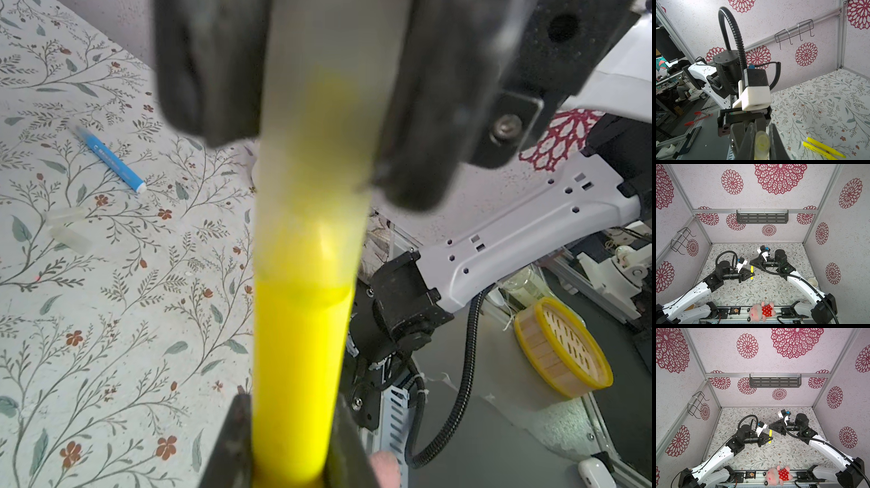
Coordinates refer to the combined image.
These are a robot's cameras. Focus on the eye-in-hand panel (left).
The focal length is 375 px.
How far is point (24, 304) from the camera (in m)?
0.33
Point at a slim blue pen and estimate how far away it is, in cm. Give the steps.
Position in the image: (111, 160)
Endpoints: (72, 124), (143, 191)
Span in the image = √((143 - 72)² + (191 - 124)²) = 98 px
Real span ≈ 13.1 cm
Distance = focal length × real span / span in the image = 375 × 13.1 / 98 = 50.1 cm
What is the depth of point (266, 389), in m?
0.07
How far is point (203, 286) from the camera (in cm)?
43.8
